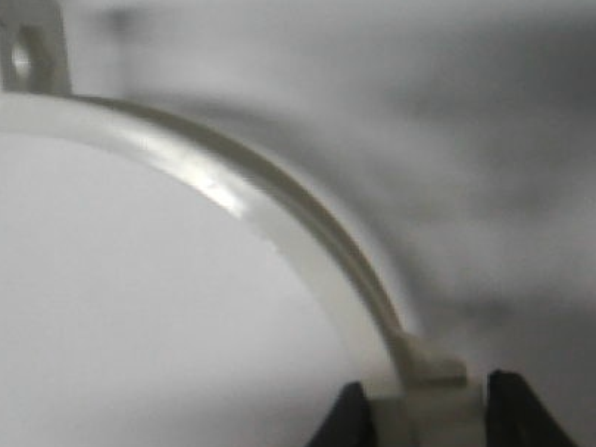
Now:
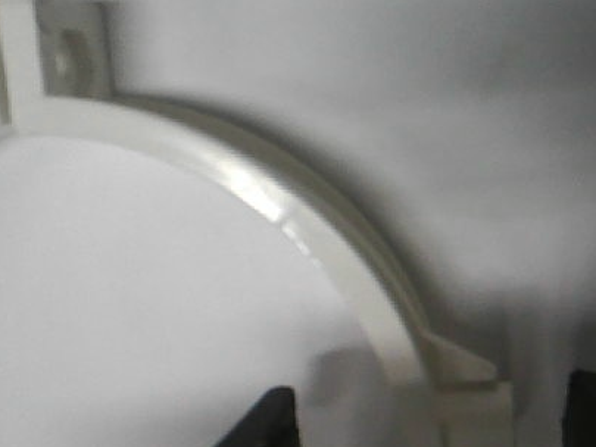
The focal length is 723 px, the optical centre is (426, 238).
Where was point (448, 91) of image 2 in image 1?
[394, 109]
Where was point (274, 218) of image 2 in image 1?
[240, 215]
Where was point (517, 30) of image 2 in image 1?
[457, 60]
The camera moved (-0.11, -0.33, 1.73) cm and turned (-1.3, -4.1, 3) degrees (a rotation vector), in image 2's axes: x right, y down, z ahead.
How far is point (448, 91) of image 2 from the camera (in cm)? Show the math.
In image 1: (394, 109)
Lens distortion: small
Corrected for the turn = (394, 109) rotated by (1.3, 4.1, -3) degrees = (439, 93)
Disparity in x = 439 - 448 = -9 px, too small to triangulate
Estimated depth ~ 12.3 cm
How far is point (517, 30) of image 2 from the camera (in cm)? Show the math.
In image 1: (457, 60)
Lens distortion: small
Corrected for the turn = (457, 60) rotated by (1.3, 4.1, -3) degrees = (499, 39)
Disparity in x = 499 - 517 = -18 px
Pixels from centre = 499 - 426 = 73 px
Depth = (focal length * move right - pixels from centre * move ahead) / disparity = (723 * (-0.11) - 73 * 1.73) / (-18) = (-79.53 - 126.29) / (-18) = -205.82 / (-18) = 11.4 cm
